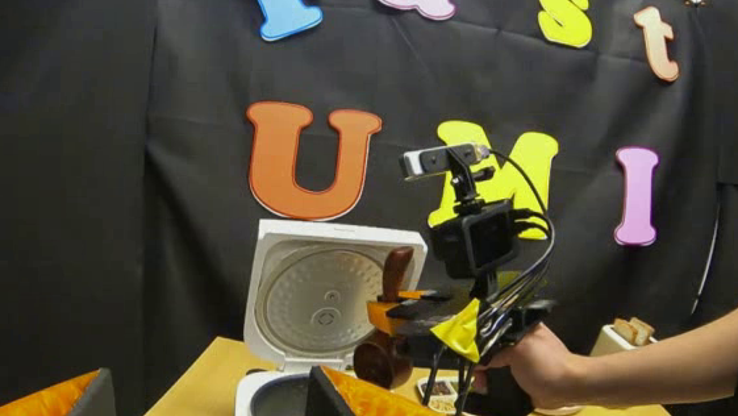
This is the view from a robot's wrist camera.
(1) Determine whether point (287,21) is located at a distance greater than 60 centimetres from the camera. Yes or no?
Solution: Yes.
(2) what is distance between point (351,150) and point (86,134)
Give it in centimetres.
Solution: Around 58.2 centimetres.
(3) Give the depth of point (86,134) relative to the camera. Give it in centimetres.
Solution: Around 67.7 centimetres.
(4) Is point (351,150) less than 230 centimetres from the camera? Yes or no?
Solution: Yes.
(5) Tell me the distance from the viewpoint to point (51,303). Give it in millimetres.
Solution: Around 630 millimetres.
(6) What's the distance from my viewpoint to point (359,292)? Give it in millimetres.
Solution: Around 551 millimetres.
